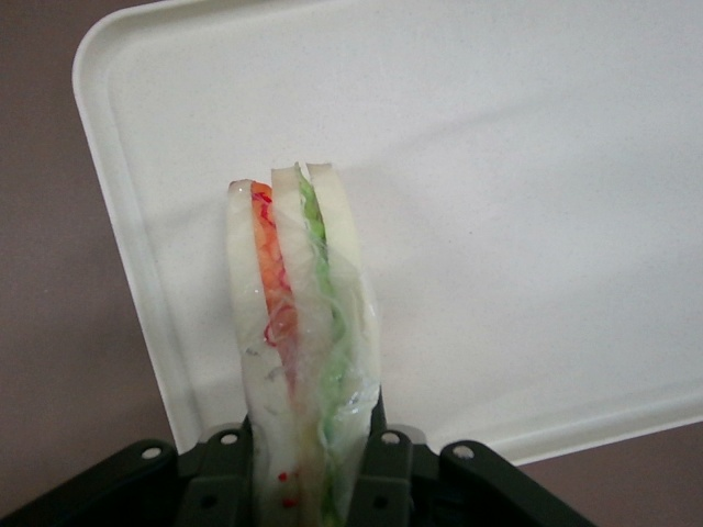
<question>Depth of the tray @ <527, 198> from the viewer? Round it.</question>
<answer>0.23m</answer>
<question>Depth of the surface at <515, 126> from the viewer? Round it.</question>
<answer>0.22m</answer>
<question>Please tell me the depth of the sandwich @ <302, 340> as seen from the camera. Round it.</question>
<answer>0.13m</answer>
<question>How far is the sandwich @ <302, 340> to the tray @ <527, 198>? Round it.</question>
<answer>0.16m</answer>
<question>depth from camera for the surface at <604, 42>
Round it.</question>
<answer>0.22m</answer>
